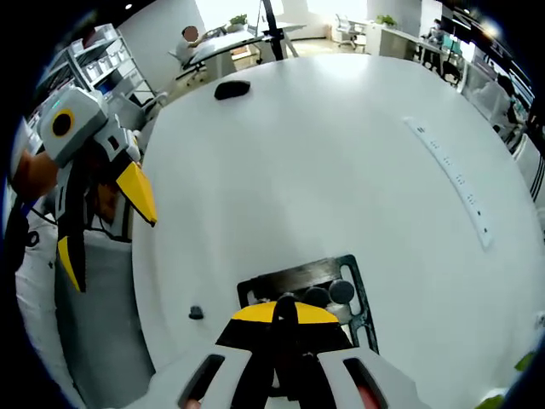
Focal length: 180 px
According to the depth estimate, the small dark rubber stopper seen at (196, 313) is 17.6 centimetres from the camera.
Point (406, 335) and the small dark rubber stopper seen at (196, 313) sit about 25.4 centimetres from each other.
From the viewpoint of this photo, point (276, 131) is 28.3 centimetres away.
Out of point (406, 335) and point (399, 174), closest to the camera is point (406, 335).
